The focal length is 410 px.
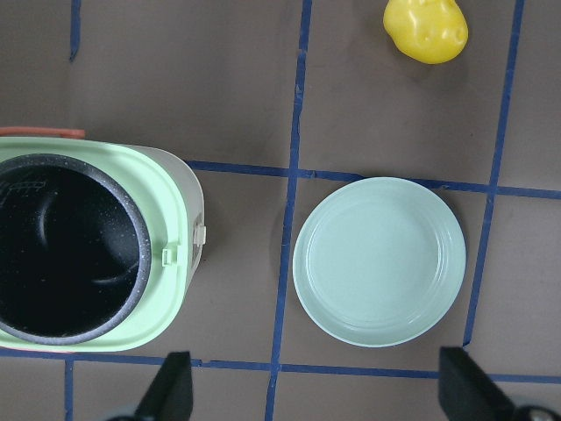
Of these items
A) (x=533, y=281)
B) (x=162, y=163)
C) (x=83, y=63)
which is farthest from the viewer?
(x=533, y=281)

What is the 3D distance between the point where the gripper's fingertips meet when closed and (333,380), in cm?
38.5

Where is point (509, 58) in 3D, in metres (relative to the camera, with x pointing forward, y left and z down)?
(0.460, -0.255, -0.171)

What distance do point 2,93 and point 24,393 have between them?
1.158ft

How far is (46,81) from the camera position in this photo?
0.44 metres

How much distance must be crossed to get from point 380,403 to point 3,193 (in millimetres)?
475

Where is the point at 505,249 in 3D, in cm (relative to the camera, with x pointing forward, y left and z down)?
(49.5, -26.9, 5.1)

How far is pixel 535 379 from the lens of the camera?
1.718 ft

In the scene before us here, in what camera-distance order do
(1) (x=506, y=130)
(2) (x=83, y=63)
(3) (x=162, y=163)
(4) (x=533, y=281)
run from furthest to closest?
(4) (x=533, y=281)
(1) (x=506, y=130)
(2) (x=83, y=63)
(3) (x=162, y=163)

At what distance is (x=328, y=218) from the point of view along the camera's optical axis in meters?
0.46

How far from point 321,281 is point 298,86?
0.22 meters

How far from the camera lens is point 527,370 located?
52.1 cm

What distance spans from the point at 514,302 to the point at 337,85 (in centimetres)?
34.6

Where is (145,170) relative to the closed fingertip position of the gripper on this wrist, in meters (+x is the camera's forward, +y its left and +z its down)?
(0.127, 0.110, -0.086)

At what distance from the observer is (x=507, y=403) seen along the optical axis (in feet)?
0.37

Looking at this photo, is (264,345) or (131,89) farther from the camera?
(264,345)

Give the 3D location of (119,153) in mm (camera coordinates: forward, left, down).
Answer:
(286, 117, -39)

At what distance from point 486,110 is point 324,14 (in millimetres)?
215

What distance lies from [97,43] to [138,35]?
45 millimetres

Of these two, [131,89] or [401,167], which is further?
[401,167]

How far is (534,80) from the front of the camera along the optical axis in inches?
18.33

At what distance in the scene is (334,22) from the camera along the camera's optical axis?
0.44m

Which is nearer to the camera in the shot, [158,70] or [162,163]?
[162,163]

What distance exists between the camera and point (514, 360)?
518mm

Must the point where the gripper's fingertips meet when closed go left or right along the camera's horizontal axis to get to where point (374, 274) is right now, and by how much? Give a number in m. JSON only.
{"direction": "right", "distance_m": 0.095}

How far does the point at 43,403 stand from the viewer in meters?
0.49

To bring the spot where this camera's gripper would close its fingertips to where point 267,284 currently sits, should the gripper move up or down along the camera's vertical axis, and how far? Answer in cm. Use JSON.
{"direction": "down", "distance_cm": 3.2}
